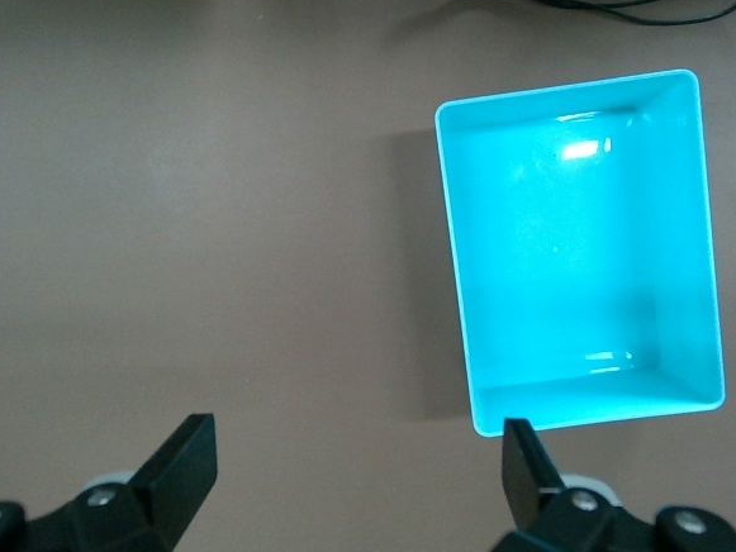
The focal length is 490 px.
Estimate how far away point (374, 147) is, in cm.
55.6
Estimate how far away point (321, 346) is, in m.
0.573
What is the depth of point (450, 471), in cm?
57.8
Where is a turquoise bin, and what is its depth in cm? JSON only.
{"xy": [577, 184], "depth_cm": 55.1}
